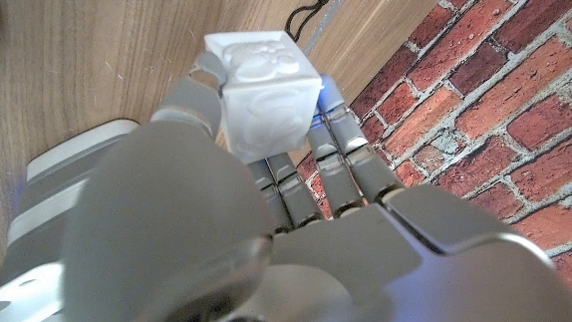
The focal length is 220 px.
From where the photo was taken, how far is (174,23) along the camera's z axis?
0.835 ft

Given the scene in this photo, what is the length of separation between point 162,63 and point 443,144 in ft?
1.75

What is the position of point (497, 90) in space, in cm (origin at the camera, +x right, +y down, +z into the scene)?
(41.0, -12.5, 42.4)

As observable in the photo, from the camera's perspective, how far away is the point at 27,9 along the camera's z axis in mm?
193

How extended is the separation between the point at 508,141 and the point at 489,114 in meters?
0.06

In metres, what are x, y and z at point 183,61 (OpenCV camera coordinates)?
(-0.129, -0.115, 0.289)

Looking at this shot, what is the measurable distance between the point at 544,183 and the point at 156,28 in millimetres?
641

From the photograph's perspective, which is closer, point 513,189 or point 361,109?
point 513,189

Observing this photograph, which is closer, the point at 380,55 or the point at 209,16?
the point at 209,16

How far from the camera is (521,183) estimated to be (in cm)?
40.4

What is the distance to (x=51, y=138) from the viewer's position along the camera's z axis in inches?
10.87

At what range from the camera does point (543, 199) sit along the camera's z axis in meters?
0.39

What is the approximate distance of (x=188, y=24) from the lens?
0.26 meters

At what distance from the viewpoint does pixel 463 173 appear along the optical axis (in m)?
0.45

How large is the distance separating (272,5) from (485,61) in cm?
43.6

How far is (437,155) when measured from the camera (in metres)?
0.48

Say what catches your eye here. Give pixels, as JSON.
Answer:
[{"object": "white cube", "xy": [264, 91]}]

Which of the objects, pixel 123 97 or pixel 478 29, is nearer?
pixel 123 97
